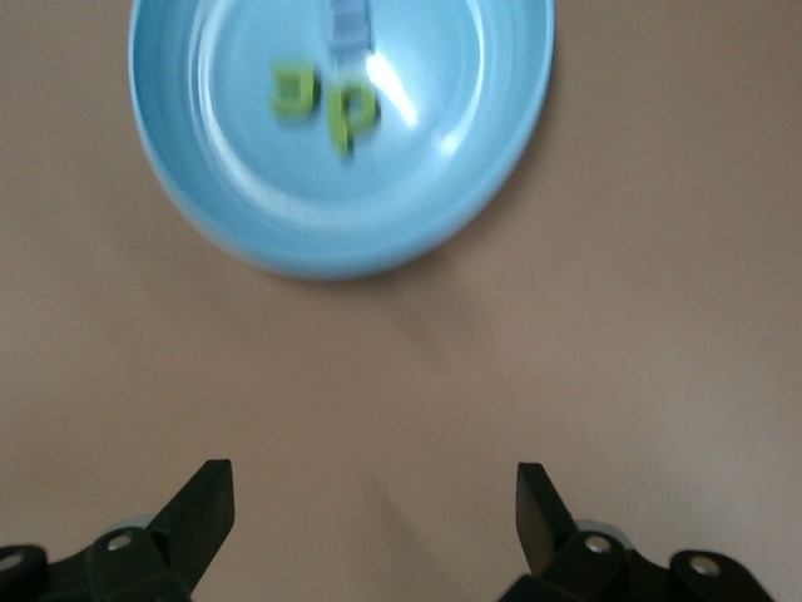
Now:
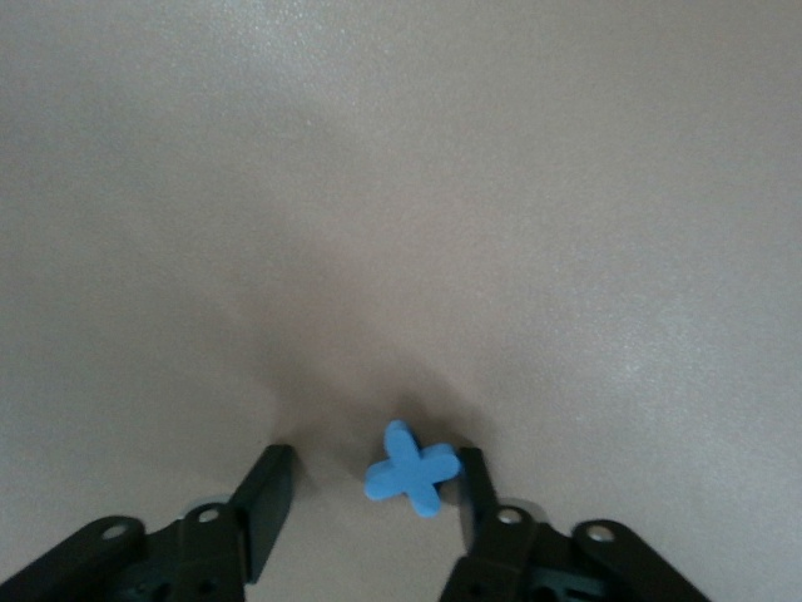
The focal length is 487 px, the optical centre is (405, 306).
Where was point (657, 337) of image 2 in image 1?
out of view
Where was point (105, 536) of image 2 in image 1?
on the gripper
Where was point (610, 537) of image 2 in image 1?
on the gripper
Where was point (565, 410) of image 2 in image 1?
out of view
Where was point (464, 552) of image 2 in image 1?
on the gripper
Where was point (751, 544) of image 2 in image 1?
out of view
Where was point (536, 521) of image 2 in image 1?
on the gripper
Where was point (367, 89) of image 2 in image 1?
out of view
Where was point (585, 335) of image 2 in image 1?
out of view
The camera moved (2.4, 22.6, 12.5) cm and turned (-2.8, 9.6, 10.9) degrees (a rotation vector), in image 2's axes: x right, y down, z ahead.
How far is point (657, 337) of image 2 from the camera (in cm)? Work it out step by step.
In image 1: out of view, so can't triangulate
Depth by eye ≈ 14.6 cm
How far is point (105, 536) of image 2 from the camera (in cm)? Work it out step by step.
In image 1: it moves with the camera, so can't triangulate
Depth by eye ≈ 10.4 cm
